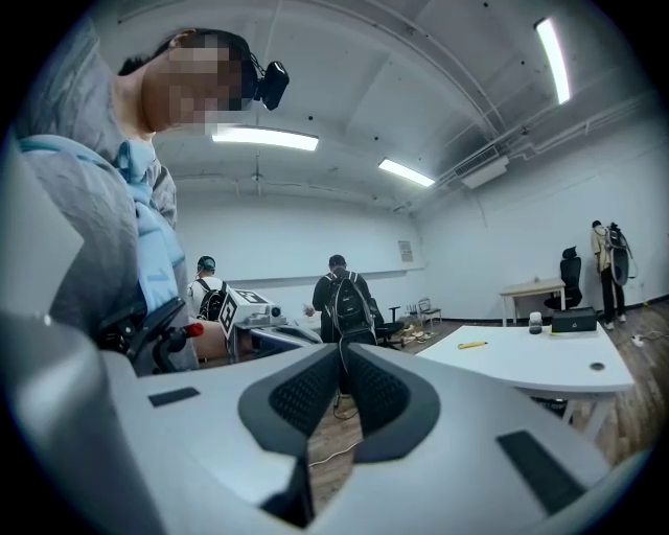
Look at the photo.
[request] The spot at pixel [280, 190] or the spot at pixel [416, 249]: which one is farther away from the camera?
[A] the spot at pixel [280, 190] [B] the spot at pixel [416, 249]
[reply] B
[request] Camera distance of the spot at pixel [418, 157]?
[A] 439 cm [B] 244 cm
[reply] B
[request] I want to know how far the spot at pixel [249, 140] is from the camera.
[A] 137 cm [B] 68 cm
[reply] A
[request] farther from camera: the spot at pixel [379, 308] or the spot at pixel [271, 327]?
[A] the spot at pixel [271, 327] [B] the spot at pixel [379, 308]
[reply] B
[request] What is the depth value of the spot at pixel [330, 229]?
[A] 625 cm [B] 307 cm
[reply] B
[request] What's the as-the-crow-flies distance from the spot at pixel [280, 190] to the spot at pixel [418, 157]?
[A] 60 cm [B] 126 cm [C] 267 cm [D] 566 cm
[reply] C
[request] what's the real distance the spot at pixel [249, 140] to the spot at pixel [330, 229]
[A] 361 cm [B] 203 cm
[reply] B
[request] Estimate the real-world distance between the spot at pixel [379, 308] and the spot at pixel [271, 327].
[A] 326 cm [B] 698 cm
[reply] A
